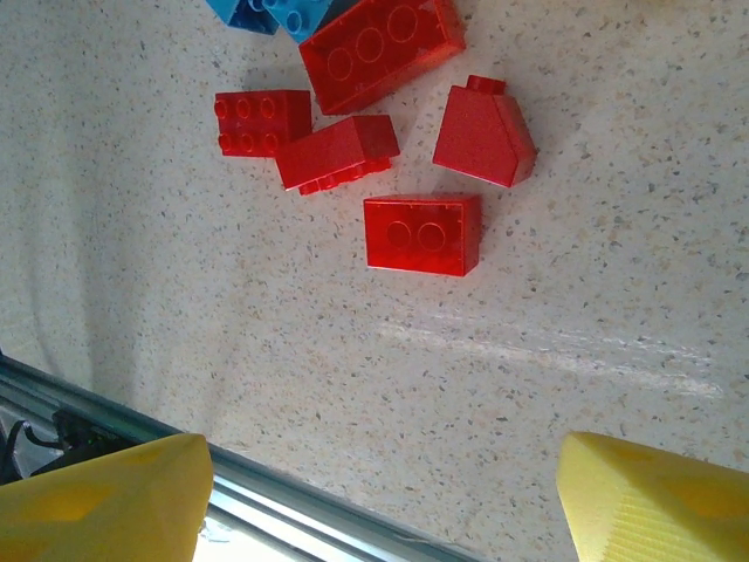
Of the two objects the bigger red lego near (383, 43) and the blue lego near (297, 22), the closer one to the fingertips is the bigger red lego.
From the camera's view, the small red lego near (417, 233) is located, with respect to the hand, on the right.
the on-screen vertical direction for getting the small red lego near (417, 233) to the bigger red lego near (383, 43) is up
